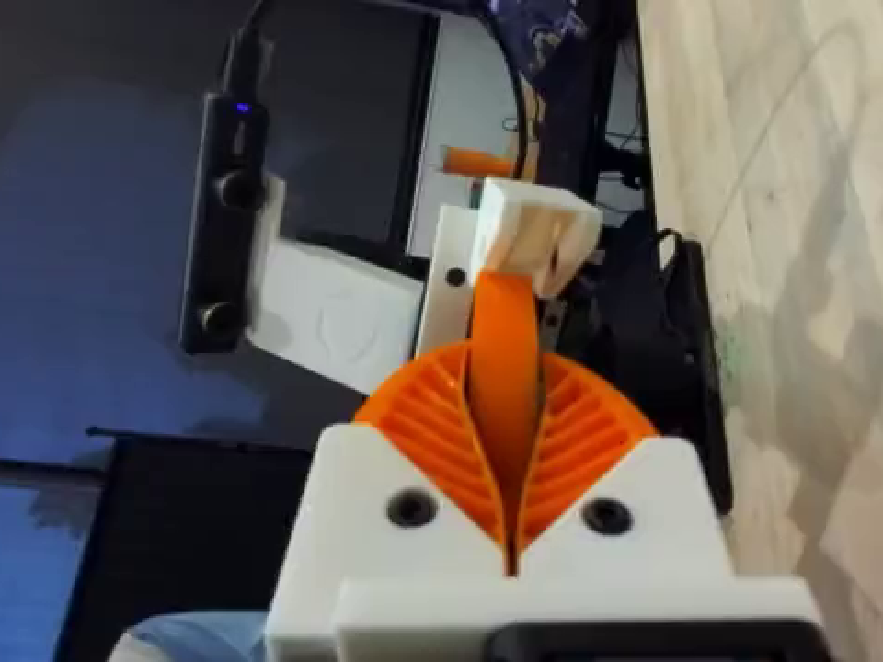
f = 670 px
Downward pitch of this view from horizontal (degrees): 5
